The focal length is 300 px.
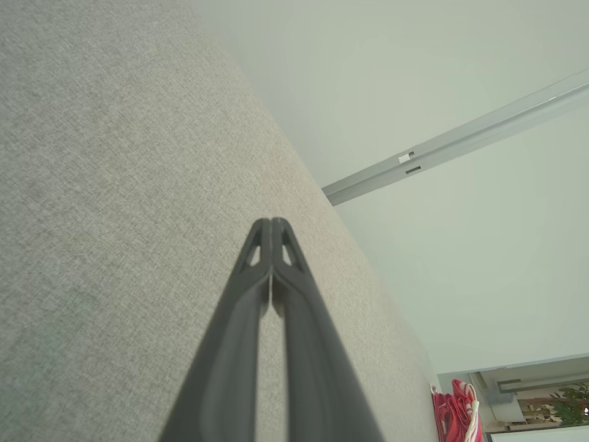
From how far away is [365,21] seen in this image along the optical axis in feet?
1.941

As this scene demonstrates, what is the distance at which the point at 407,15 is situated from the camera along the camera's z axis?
58.3cm

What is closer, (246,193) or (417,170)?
(246,193)

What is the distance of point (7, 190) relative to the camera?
0.373 ft

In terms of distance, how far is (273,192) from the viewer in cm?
31.3

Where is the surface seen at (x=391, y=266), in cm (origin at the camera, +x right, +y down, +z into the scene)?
(30.6, 14.0, 98.7)

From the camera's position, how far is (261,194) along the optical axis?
0.291m

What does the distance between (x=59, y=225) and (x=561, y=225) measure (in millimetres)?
1072

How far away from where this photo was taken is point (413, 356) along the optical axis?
1.790 ft

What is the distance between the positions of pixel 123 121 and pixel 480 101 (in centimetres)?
73.6

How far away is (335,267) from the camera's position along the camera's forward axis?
0.381 meters

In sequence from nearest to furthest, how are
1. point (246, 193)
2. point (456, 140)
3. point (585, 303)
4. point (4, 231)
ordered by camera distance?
point (4, 231) → point (246, 193) → point (456, 140) → point (585, 303)

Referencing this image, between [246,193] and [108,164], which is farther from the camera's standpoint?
[246,193]

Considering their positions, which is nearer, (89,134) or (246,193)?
(89,134)

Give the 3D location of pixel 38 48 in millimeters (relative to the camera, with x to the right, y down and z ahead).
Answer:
(-142, -96, 145)

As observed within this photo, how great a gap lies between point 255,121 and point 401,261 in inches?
30.15

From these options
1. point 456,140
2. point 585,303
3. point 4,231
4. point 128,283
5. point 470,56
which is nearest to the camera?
point 4,231

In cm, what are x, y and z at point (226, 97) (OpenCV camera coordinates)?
(-7.2, -13.2, 30.7)

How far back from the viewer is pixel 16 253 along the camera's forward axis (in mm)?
111

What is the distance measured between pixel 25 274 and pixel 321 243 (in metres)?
0.293

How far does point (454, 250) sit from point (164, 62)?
92.1 cm

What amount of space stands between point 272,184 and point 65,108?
7.94 inches

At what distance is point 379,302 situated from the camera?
491mm
